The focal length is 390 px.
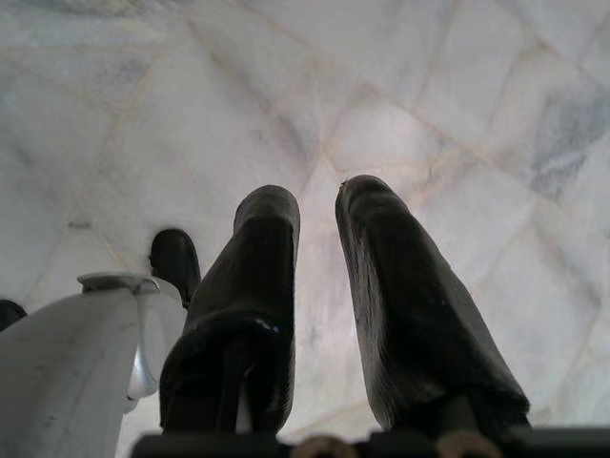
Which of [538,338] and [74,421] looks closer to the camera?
[74,421]

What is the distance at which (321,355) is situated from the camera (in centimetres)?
66.5

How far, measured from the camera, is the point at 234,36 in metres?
0.600

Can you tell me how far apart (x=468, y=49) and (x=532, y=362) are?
0.627 m

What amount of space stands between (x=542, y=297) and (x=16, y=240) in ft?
3.078

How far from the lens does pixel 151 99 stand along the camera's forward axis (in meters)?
0.586

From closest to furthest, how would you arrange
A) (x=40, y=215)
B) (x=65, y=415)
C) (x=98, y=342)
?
1. (x=65, y=415)
2. (x=98, y=342)
3. (x=40, y=215)

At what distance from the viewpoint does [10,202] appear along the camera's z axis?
0.566 m

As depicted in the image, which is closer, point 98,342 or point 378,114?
point 98,342

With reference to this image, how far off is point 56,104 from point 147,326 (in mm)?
426

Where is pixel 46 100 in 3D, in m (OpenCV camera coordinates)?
(-0.382, -0.182, 0.563)

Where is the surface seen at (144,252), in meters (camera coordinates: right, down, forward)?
(-0.251, 0.045, 0.601)

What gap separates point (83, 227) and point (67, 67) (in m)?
0.239

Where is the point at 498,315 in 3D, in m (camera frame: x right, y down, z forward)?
(0.382, 0.180, 0.742)

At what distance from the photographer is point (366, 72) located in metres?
0.641

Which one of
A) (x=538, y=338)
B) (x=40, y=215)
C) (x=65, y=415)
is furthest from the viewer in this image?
(x=538, y=338)

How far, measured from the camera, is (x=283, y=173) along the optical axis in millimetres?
628

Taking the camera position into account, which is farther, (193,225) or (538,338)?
(538,338)

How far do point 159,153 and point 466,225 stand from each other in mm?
549

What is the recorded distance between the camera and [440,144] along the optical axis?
0.678 metres

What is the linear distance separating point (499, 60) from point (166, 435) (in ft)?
2.642

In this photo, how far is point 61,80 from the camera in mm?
565

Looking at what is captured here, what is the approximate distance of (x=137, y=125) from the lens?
58.5cm
